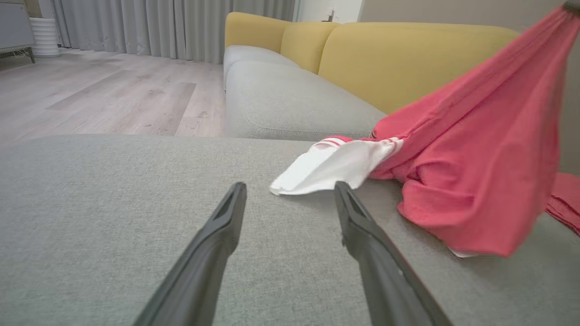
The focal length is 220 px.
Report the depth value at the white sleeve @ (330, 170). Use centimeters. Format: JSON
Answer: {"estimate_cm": 24}
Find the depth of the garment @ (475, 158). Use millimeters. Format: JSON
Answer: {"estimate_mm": 217}
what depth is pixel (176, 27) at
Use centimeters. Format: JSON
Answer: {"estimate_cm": 286}
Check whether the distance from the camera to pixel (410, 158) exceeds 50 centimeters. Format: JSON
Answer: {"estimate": false}
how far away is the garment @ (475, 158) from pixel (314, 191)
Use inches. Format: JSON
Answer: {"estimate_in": 7}
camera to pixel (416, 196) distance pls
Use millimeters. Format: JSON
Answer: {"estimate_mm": 229}
